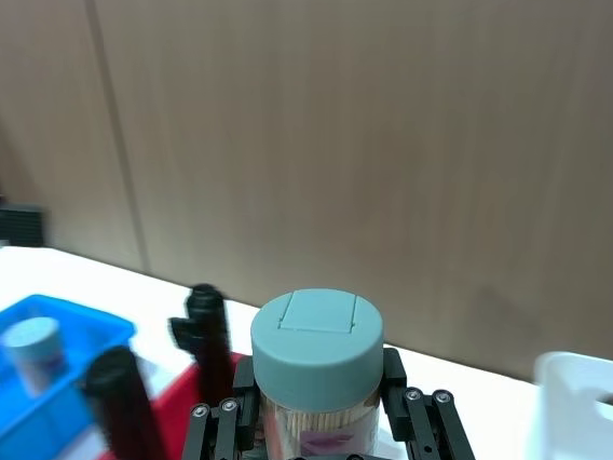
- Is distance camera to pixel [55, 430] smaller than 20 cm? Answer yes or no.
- no
